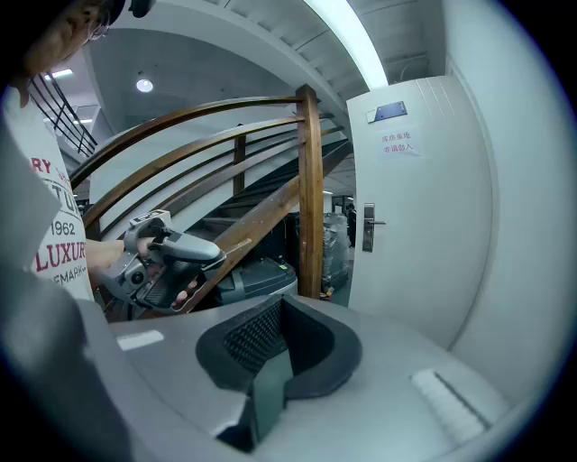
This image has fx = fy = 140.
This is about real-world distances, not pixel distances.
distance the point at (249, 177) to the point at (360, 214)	2.02 meters
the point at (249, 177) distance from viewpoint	2.32 meters
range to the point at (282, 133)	2.77 meters
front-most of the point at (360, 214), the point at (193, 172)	The point at (360, 214)
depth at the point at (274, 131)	2.66 meters
